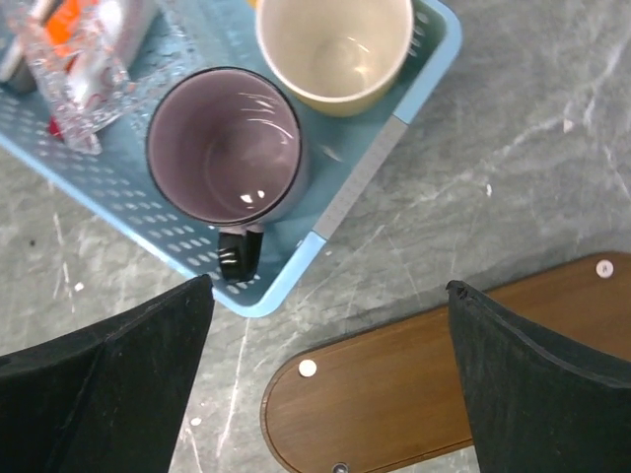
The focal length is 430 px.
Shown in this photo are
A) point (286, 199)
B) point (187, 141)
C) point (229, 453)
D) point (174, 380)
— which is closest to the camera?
point (174, 380)

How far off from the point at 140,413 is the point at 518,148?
0.301 m

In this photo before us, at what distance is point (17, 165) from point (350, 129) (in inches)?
10.52

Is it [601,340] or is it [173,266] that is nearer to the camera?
[173,266]

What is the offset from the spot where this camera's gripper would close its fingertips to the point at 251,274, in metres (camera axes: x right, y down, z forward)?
(-0.043, 0.005, 0.117)

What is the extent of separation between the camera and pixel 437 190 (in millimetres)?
317

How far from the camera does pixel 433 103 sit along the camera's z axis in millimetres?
314

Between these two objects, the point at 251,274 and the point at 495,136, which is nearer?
the point at 251,274

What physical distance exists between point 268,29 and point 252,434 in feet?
0.955

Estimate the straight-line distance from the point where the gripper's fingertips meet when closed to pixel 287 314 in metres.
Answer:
0.191

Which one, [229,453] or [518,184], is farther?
[229,453]

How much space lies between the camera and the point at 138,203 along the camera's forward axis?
301 millimetres

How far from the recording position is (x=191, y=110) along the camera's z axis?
10.41 inches

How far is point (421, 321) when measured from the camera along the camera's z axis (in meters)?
0.296

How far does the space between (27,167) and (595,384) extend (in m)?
0.406

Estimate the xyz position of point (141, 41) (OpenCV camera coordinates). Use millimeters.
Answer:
(-127, -143, 320)

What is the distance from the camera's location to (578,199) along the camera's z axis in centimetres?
30.5

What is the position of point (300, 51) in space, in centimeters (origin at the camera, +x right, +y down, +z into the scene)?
(-1.0, -12.4, 28.6)

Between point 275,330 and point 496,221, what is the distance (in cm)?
18.8

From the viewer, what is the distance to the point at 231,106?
27.9cm

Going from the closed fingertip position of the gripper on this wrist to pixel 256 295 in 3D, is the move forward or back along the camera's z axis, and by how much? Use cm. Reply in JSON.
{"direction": "forward", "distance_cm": 12.6}

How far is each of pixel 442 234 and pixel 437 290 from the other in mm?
43

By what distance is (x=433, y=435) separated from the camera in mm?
300

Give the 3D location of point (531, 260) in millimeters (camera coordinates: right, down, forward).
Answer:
(163, 18, 311)

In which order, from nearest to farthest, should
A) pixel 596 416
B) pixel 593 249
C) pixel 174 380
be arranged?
pixel 596 416 → pixel 174 380 → pixel 593 249

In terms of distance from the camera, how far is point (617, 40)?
0.973 feet

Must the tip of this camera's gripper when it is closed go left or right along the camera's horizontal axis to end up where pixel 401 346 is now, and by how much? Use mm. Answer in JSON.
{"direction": "right", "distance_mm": 57}
